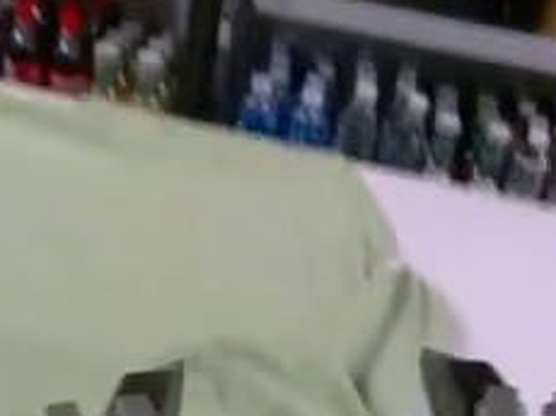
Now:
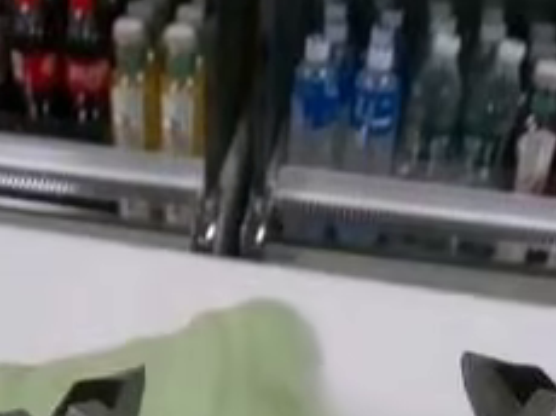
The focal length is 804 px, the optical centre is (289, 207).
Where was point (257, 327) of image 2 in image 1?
[194, 152]
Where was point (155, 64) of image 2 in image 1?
[125, 83]
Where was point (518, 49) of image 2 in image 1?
[424, 101]
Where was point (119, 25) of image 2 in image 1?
[99, 47]
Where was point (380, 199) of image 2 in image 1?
hidden
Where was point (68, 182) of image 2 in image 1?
hidden
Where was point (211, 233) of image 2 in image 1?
hidden
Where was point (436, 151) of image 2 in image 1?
hidden
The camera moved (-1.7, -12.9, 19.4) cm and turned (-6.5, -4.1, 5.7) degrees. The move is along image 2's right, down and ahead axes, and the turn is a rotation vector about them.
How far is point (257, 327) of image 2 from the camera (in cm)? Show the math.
Same point in image 1: (194, 152)
Lens distortion: small
With the camera's turn undone = (194, 152) rotated by (6.5, 4.1, -5.7) degrees = (241, 67)
Disparity in y = 67 - 327 = -260 px
Pixels from centre = 67 - 207 = -140 px
Depth = (focal length * move down - pixels from centre * move ahead) / disparity = (804 * (-12.9) - (-140) * 19.4) / (-260) = (-10371.6 - (-2716)) / (-260) = -7655.6 / (-260) = 29.4 cm
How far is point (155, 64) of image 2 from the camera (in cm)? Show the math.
Same point in image 1: (125, 83)
Lens distortion: small
With the camera's turn undone = (125, 83) rotated by (6.5, 4.1, -5.7) degrees = (165, 4)
Disparity in y = 4 - 64 = -60 px
Pixels from centre = 4 - 207 = -203 px
Depth = (focal length * move down - pixels from centre * move ahead) / disparity = (804 * (-12.9) - (-203) * 19.4) / (-60) = (-10371.6 - (-3938.2)) / (-60) = -6433.4 / (-60) = 107.2 cm
